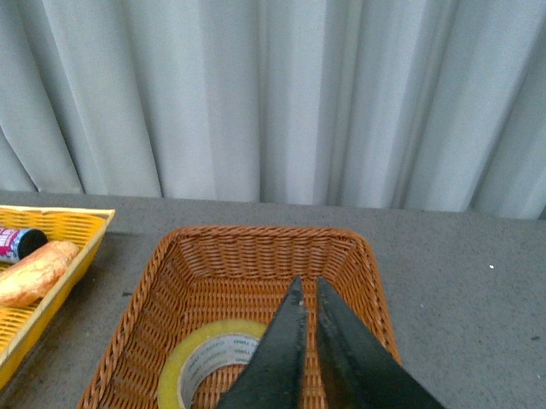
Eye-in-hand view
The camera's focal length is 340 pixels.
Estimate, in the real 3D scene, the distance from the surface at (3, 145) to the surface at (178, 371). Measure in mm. Straight line: 509 millimeters.
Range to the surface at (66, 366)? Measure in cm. It's about 33.4 centimeters away.
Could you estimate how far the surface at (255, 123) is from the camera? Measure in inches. The depth is 20.1 inches.
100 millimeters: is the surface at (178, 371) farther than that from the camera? yes
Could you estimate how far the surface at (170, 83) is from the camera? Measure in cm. I'd say 48.2 centimeters.
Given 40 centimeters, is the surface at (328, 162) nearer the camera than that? no
